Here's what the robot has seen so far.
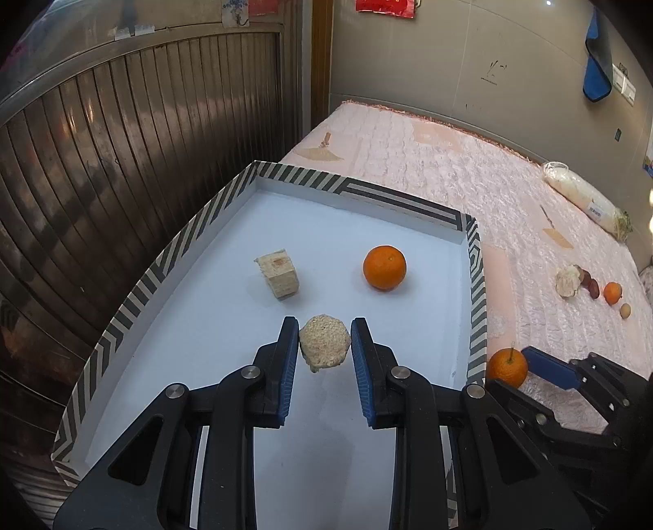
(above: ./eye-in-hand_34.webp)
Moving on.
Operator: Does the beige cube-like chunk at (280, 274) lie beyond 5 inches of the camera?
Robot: Yes
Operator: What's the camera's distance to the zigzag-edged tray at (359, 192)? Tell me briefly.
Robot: Approximately 8.8 inches.
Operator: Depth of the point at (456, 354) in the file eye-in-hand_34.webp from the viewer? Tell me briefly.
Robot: About 6.0 inches.
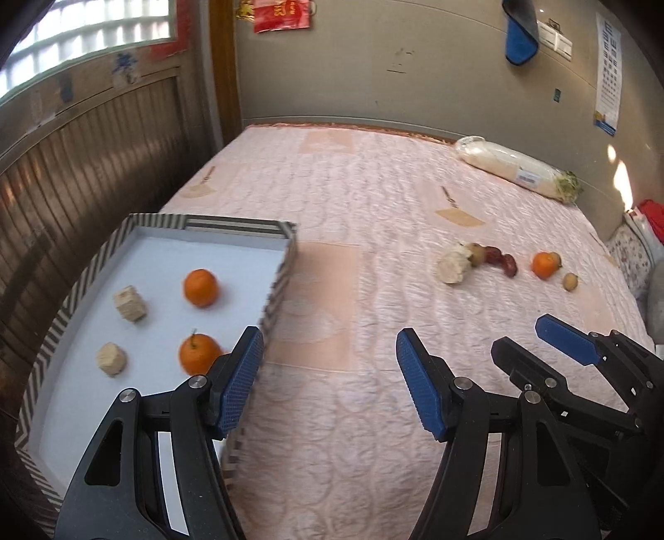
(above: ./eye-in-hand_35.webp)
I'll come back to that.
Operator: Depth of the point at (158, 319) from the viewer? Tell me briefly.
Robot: Roughly 7.6 inches from the viewpoint.
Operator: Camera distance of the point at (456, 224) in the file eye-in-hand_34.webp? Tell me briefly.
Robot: Estimated at 8.2 inches.
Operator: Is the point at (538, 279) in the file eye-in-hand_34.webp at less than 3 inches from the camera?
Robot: No
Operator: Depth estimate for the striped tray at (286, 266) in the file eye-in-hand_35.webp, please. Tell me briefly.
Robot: 8.1 inches or so.
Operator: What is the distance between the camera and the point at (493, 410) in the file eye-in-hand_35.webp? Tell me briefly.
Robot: 2.4 inches or so.
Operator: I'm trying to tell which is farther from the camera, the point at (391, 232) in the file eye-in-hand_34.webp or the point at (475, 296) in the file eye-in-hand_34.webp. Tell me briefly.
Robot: The point at (391, 232) in the file eye-in-hand_34.webp is deeper.
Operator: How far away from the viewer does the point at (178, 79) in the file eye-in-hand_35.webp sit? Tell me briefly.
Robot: Around 15.4 inches.
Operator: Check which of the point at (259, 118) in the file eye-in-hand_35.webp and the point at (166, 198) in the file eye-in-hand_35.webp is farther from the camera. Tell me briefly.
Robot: The farther one is the point at (259, 118) in the file eye-in-hand_35.webp.
